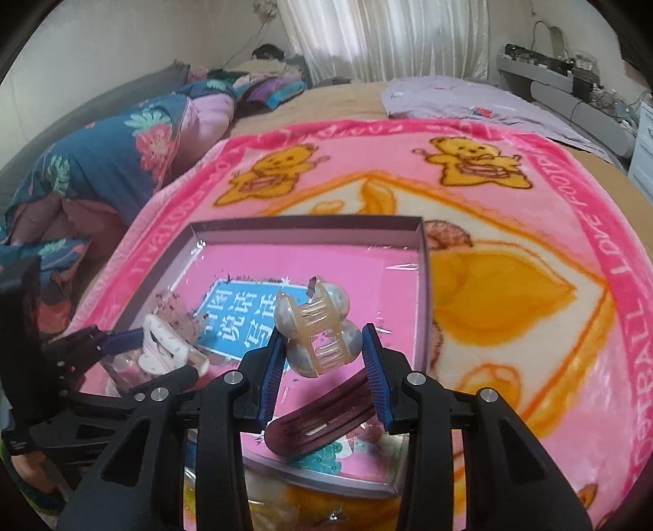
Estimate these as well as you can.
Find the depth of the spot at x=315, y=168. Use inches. Approx. 16in.
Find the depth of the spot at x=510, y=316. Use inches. Approx. 7in.
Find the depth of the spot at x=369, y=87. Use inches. Approx. 40in.
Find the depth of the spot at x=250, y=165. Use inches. Approx. 20in.
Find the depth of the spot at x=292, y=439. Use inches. Approx. 5in.
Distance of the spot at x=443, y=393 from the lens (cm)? Approx. 7cm.
